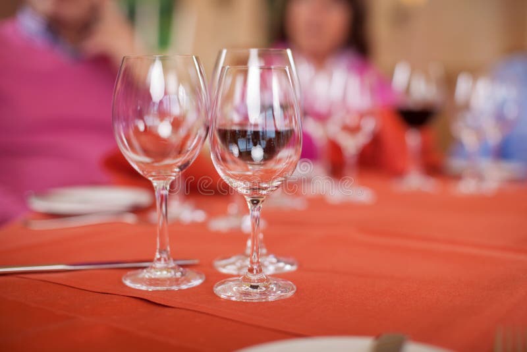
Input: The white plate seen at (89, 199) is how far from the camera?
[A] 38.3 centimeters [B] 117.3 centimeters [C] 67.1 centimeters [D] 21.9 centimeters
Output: B
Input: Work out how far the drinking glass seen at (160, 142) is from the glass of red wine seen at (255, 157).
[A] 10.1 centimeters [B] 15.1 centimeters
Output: A
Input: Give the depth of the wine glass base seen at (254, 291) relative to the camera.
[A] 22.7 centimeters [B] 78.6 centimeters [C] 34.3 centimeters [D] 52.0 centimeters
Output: B
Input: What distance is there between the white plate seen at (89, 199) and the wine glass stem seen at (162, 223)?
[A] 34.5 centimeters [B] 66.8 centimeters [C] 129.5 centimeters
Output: A
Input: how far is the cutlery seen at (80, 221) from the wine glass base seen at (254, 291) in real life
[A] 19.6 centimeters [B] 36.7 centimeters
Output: B
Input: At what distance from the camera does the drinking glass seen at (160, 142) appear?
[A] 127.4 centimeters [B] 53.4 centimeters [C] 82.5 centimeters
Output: C
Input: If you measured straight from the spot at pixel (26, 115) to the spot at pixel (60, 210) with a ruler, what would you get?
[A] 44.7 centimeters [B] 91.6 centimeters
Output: A
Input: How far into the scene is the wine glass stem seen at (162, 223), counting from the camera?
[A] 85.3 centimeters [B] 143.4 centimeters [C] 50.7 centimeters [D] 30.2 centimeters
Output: A
